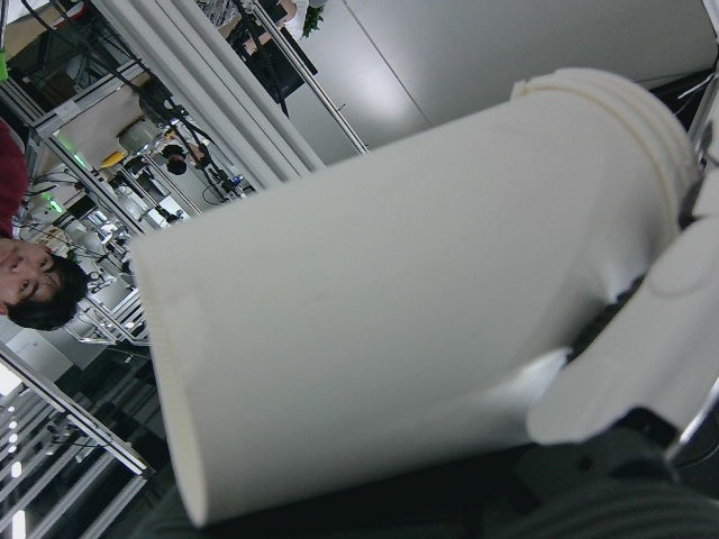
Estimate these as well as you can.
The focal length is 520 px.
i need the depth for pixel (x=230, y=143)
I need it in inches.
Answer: Somewhere near 18 inches.
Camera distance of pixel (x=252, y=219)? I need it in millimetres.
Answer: Close to 114 millimetres.
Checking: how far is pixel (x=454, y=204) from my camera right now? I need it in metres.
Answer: Close to 0.11 metres.
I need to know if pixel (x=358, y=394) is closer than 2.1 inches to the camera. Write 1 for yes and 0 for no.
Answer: 0
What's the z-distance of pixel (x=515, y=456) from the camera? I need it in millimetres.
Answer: Its depth is about 111 millimetres.
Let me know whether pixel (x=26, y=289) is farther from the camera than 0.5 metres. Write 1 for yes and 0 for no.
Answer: 1
